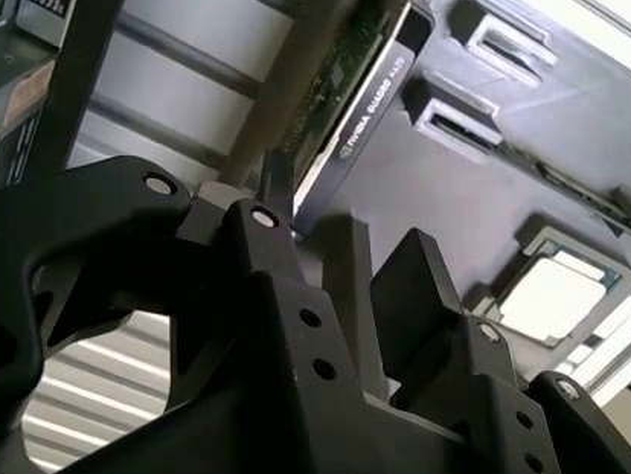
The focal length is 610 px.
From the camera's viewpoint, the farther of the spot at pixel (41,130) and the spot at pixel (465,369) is the spot at pixel (41,130).
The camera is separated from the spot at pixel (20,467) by 0.06 metres.
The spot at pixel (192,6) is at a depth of 0.25 metres.
